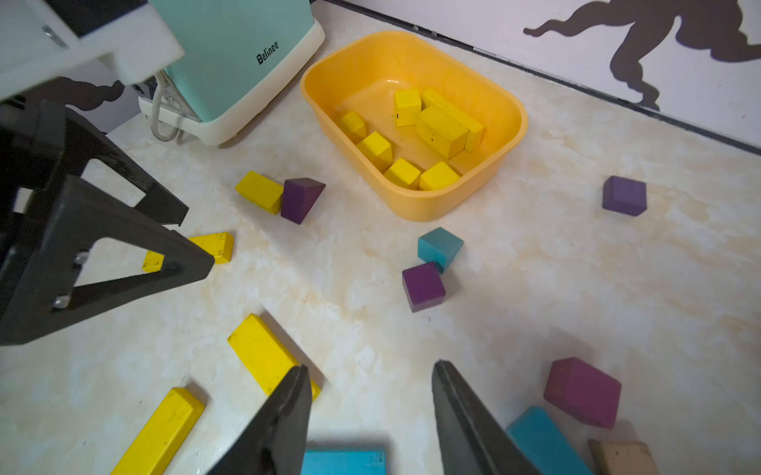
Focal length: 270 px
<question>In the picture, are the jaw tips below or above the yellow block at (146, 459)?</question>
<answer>The jaw tips appear above the yellow block at (146, 459) in the picture.</answer>
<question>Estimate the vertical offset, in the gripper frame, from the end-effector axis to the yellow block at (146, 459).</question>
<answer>Move 15.0 cm down.</answer>
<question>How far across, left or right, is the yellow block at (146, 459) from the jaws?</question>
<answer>Probably 17.1 cm left.</answer>
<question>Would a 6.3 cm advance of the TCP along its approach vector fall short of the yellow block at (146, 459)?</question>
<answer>no</answer>
